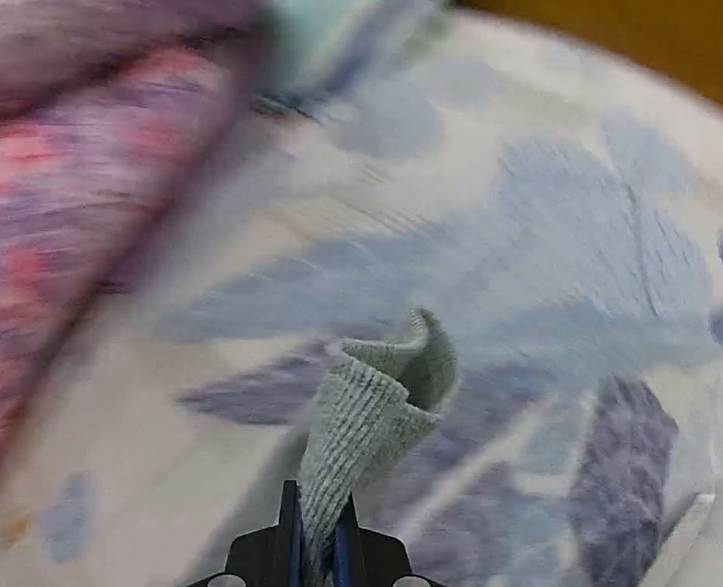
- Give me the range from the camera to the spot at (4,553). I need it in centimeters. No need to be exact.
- roughly 32 cm
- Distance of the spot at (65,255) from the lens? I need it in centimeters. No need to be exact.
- roughly 44 cm
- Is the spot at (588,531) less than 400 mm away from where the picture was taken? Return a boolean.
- true
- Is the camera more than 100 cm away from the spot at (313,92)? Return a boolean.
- false
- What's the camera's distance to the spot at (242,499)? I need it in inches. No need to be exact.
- roughly 13 in
